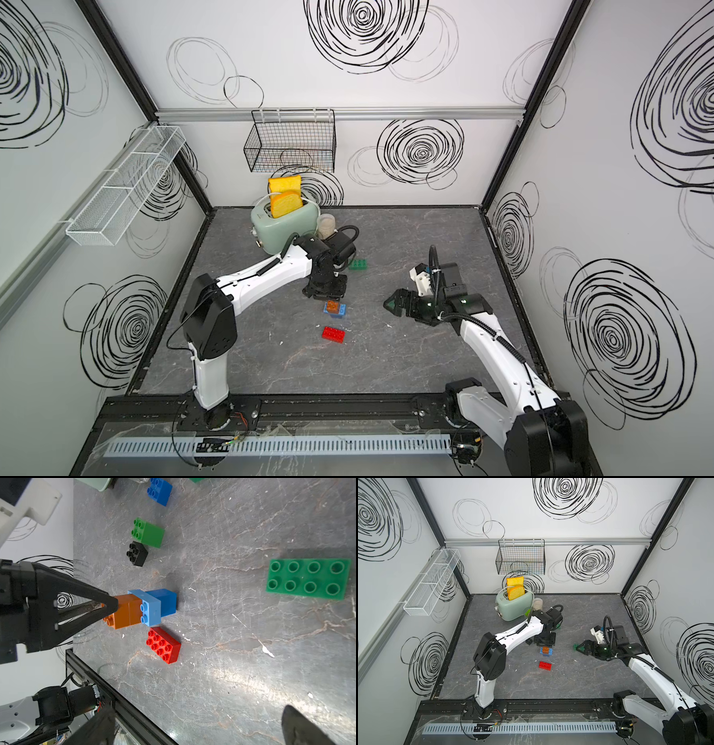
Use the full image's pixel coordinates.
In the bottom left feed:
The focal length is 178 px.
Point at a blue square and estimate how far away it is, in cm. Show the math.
Location: (160, 490)
Opposite edges: (150, 486), (169, 495)
Size in the image = sqrt((169 - 150)^2 + (495 - 486)^2) = 21 px
Physical size: about 3.6 cm
Depth = focal length * physical size / size in the image = 178 * 3.6 / 21 = 30.5 cm
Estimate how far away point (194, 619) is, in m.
0.272
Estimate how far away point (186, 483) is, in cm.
27.4
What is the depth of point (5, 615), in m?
0.130
